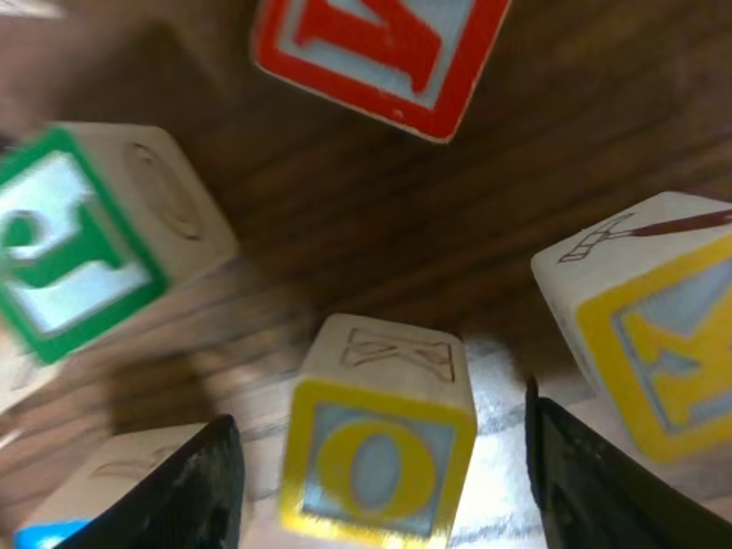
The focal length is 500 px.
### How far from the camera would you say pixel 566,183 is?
The depth is 9.7 cm.

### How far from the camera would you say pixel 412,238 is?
The depth is 10.3 cm.

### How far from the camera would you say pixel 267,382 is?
The depth is 11.4 cm.

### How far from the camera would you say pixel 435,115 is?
The depth is 6.7 cm.

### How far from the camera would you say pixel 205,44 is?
The depth is 9.8 cm.

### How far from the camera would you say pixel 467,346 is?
The depth is 10.7 cm.

